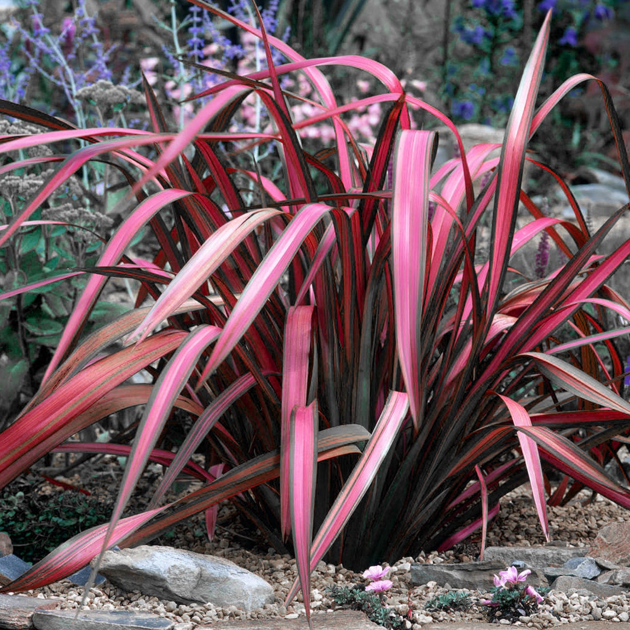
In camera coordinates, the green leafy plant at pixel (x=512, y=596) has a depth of 156 cm.
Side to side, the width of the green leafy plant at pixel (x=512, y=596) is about 8 cm.
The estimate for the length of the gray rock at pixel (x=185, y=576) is 23 cm.
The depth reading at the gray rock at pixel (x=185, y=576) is 160 cm.
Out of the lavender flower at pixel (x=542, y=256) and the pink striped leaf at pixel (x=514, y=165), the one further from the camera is the lavender flower.
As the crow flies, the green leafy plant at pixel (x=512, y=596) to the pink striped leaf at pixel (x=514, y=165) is 56 cm.
